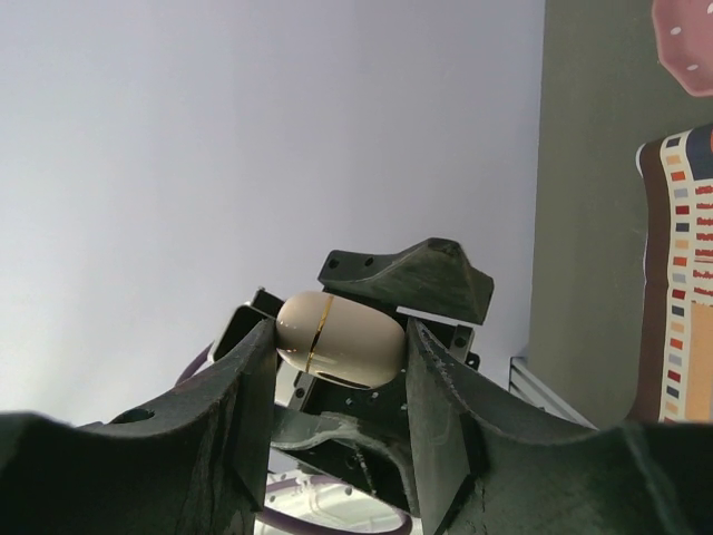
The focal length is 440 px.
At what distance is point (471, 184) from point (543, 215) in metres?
0.119

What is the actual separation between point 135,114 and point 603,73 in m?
0.642

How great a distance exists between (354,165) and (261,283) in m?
0.239

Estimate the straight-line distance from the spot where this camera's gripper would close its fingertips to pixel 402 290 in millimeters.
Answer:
71

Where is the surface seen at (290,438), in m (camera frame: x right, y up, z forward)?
(-0.032, -0.080, 0.208)

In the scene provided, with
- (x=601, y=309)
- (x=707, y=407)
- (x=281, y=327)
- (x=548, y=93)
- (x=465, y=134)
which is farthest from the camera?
(x=465, y=134)

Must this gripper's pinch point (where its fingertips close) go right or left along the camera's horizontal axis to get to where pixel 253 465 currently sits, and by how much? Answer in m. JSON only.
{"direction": "left", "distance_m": 0.020}

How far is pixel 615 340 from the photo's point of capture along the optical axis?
454 mm

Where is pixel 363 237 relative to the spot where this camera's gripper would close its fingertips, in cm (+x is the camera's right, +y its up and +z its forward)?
(1.6, 7.3, 54.5)

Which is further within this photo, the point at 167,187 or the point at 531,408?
the point at 167,187

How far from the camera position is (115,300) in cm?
70.2

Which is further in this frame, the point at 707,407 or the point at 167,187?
the point at 167,187

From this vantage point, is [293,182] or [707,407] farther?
[293,182]

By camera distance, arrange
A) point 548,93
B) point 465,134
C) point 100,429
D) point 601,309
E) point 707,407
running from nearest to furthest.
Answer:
point 100,429 → point 707,407 → point 601,309 → point 548,93 → point 465,134

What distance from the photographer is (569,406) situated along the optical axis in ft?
1.806

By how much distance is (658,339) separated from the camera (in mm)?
388

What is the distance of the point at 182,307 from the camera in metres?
0.704

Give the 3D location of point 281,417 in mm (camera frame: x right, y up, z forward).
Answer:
(-38, -74, 221)

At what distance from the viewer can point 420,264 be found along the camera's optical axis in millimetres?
184

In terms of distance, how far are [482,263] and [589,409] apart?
0.270m

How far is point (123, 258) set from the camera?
0.693 metres

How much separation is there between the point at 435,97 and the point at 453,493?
673 millimetres

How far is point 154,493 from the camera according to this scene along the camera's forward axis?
0.181 ft

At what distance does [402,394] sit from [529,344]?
0.517 metres

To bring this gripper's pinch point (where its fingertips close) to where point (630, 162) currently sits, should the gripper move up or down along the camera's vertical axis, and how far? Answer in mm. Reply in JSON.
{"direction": "up", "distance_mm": 129}

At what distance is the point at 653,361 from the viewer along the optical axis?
0.394m

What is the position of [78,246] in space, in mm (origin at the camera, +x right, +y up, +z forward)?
(-444, 39, 691)
